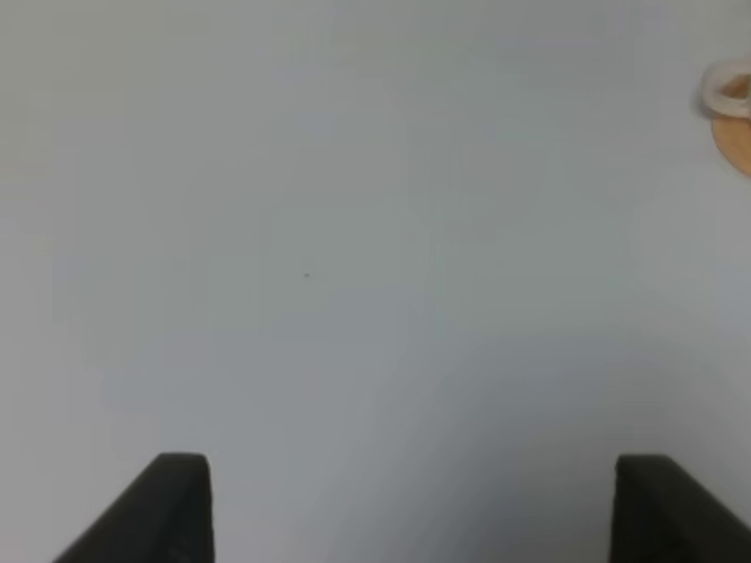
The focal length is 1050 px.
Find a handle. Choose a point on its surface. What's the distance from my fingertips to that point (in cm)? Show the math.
Where the fingertips would meet: pixel (422, 489), depth ≈ 12.4 cm
Handle: pixel (720, 73), depth ≈ 40.6 cm
Ahead = object depth − fingertip depth = 40.6 − 12.4 = 28.2 cm
Right of the fingertips ≈ 12.2 cm
Down from the fingertips ≈ -9.2 cm
Straight-line distance = √(ahead² + right² + down²) = √(28.2² + 12.2² + (-9.2)²) = 32.1 cm
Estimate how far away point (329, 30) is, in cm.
48.1
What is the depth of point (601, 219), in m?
0.402
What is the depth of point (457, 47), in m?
0.463
